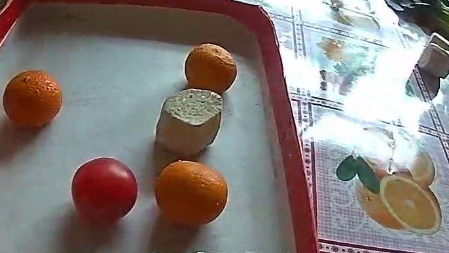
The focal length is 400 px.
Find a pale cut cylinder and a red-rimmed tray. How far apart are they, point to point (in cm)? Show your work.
Pale cut cylinder: pixel (188, 123), depth ~ 21.4 cm
Red-rimmed tray: pixel (116, 49), depth ~ 29.3 cm
Difference in the image plane ~ 8.6 cm
Depth difference = 29.3 - 21.4 = 7.9 cm
Total distance = sqrt(difference in the image plane**2 + depth difference**2) = sqrt(8.6**2 + 7.9**2) = 11.7 cm
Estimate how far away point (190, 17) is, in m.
0.317
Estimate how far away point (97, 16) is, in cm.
31.1
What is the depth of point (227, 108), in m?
0.266
